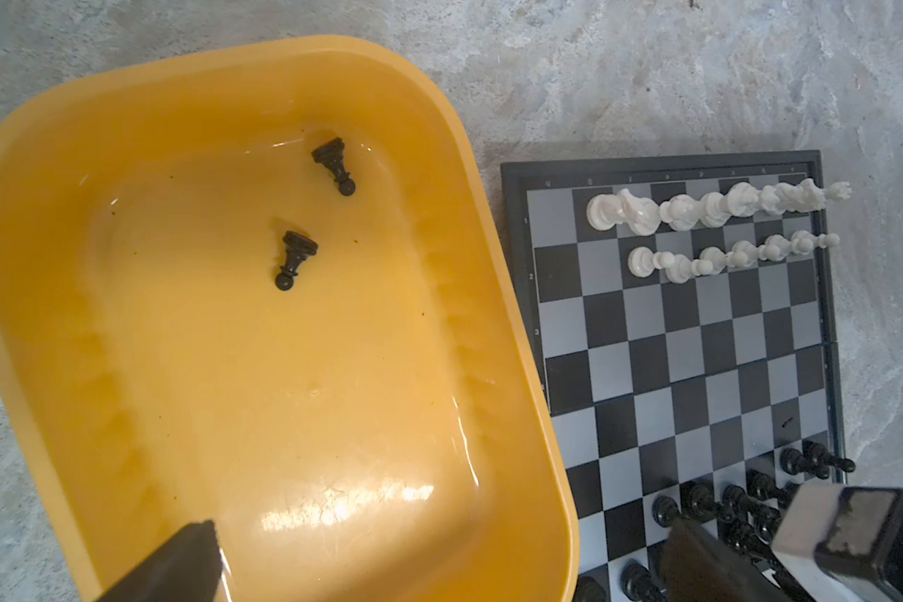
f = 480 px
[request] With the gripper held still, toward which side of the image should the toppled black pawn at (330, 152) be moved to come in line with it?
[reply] right
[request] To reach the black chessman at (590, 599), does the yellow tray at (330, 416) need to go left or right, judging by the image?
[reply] right
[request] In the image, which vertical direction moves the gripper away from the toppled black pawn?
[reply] down
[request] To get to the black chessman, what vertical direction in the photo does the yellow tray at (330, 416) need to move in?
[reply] down
